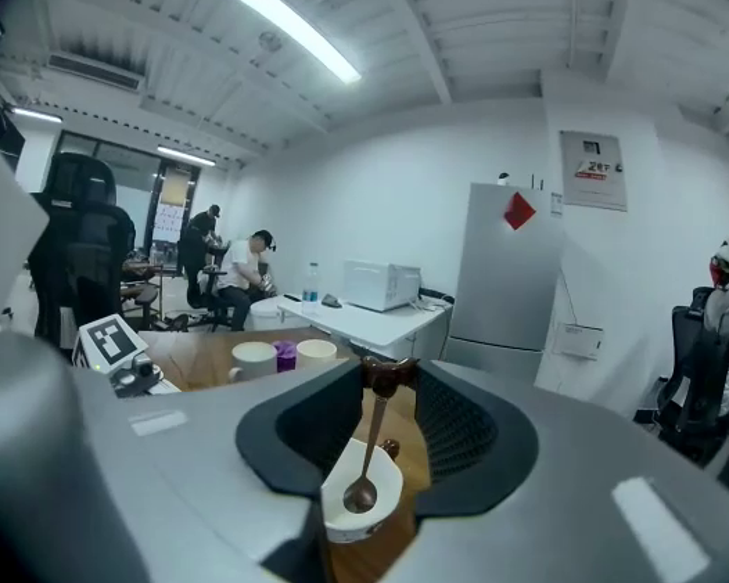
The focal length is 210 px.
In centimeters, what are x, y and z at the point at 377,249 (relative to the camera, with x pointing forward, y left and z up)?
(198.3, -12.3, 40.0)

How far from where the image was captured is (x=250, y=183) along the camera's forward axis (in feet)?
12.27

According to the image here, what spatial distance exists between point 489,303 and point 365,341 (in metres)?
0.67

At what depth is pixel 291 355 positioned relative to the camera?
47.5cm

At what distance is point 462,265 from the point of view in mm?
981

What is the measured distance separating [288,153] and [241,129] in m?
1.09

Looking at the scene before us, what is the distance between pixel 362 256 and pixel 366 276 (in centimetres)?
101.8

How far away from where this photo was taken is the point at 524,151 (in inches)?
44.07

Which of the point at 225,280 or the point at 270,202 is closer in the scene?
the point at 225,280

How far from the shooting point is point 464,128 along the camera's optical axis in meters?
1.39

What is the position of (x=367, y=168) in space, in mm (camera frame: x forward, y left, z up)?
(2024, -12, 1323)

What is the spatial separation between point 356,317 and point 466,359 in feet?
2.02

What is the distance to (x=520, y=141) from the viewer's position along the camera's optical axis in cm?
112.5

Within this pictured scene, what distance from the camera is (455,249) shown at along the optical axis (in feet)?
5.05

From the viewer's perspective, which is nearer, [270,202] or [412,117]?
[412,117]

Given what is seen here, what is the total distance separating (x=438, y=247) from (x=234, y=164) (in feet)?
17.62

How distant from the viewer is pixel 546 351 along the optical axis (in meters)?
1.04

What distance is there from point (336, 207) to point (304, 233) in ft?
1.99

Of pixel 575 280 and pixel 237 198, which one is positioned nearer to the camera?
pixel 575 280

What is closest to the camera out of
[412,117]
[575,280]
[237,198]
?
[575,280]

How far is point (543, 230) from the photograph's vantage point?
777mm

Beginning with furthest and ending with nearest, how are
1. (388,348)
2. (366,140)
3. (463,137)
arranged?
(366,140) → (463,137) → (388,348)

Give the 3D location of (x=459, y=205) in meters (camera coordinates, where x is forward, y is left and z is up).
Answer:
(1.492, -0.765, 0.692)
